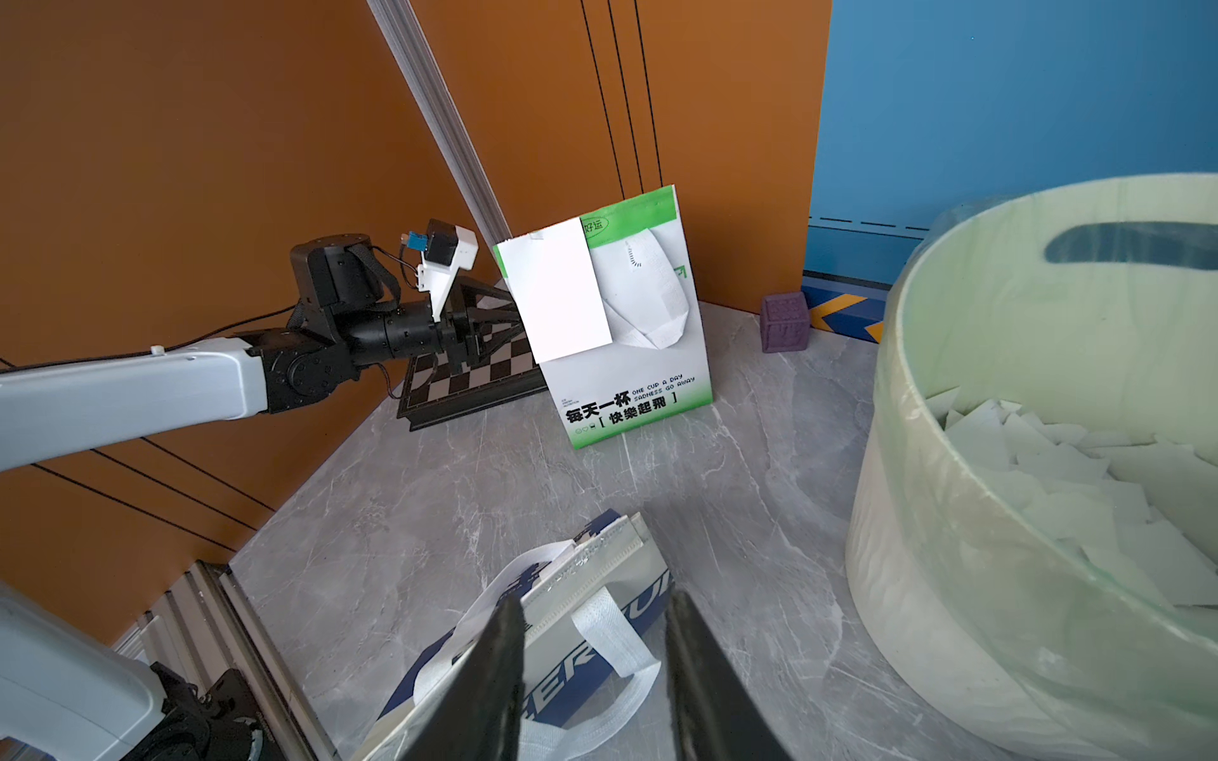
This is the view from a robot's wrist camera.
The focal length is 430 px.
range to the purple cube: 58 centimetres
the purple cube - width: 6 centimetres
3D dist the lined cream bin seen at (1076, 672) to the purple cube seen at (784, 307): 47 centimetres
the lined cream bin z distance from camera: 16 centimetres
